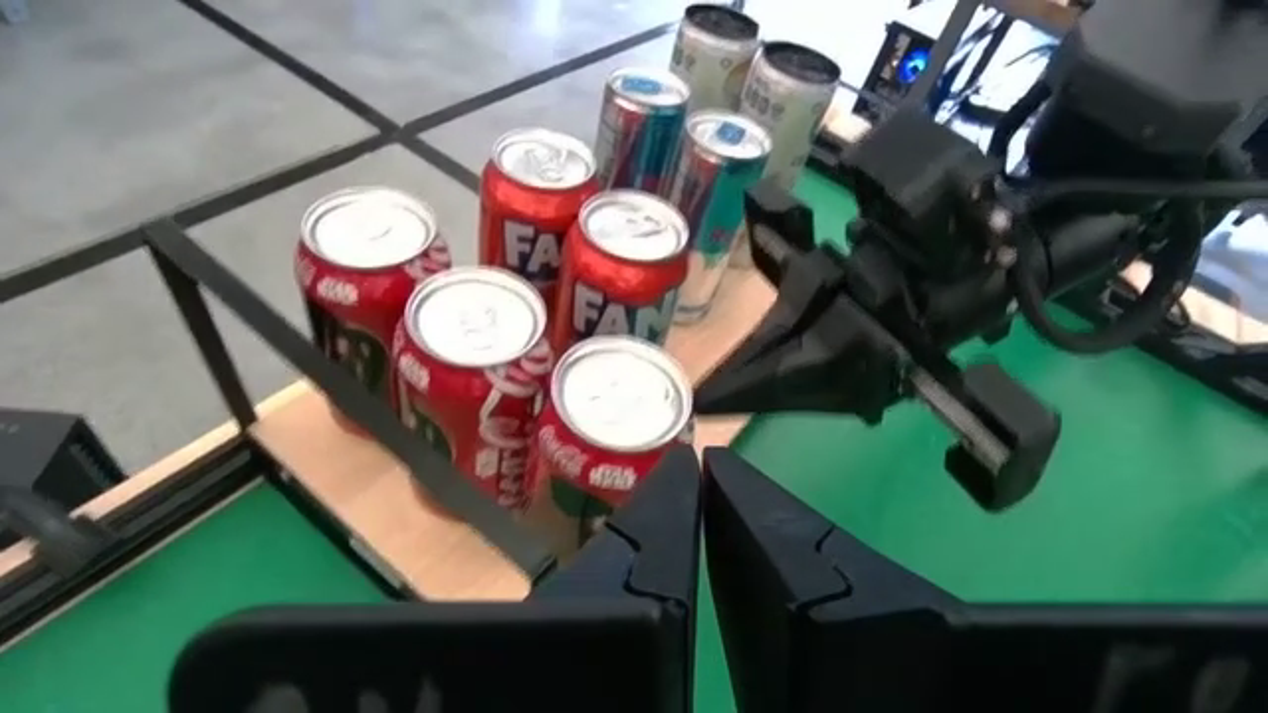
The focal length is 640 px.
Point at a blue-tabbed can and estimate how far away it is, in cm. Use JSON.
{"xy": [724, 151], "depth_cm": 36.3}
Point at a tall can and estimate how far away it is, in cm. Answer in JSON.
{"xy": [539, 185], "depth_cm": 32.3}
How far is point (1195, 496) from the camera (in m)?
0.51
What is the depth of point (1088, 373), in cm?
59.6
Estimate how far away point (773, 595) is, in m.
0.07
